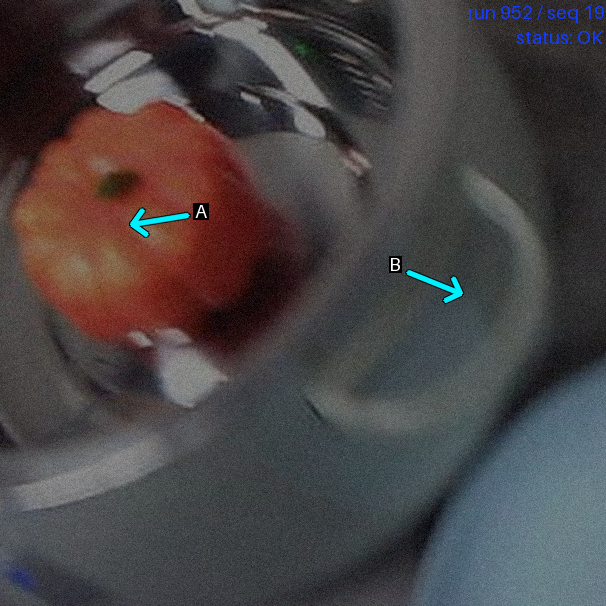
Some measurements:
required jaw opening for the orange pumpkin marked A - 75 millimetres
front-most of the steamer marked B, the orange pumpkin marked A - the steamer
